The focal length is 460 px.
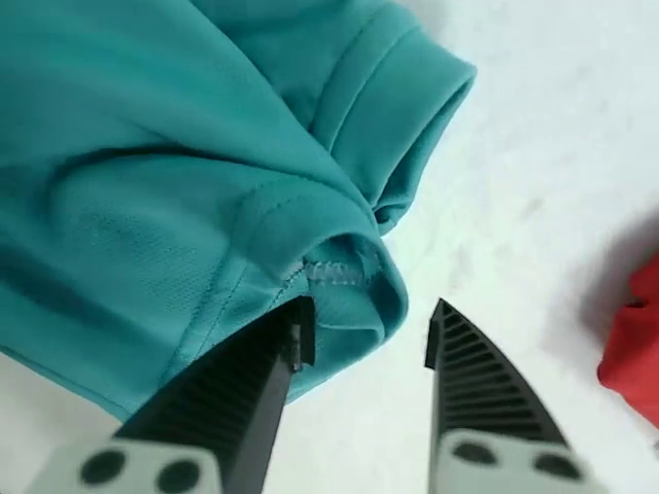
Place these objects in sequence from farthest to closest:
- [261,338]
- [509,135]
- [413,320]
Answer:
1. [413,320]
2. [509,135]
3. [261,338]

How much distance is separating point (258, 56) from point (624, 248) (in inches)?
5.25

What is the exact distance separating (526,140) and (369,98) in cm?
5.7

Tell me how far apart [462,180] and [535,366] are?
0.277ft

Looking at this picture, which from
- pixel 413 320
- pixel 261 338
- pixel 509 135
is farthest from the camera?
pixel 413 320

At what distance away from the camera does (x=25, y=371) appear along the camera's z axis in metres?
0.20

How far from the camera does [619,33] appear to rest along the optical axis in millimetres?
130

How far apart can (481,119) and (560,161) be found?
0.095 feet

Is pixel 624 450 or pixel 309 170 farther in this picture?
pixel 624 450

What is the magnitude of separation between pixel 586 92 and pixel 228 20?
0.10 metres

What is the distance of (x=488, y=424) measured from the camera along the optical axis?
0.08 meters

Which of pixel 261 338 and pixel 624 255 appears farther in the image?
pixel 624 255

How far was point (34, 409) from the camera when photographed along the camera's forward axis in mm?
208

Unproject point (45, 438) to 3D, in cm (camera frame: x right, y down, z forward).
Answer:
(-13.7, 8.9, 21.6)

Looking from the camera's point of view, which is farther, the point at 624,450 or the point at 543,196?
the point at 624,450

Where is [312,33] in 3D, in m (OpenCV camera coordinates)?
(-0.007, -0.053, 0.116)

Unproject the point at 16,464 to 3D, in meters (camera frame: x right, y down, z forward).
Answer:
(-0.158, 0.107, 0.225)

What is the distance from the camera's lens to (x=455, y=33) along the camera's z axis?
0.435 feet

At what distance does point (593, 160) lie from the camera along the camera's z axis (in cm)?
14.6

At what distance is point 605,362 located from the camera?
0.525ft

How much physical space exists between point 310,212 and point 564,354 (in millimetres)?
122

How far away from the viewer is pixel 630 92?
0.14 m

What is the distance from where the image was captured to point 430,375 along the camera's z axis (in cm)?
18.8
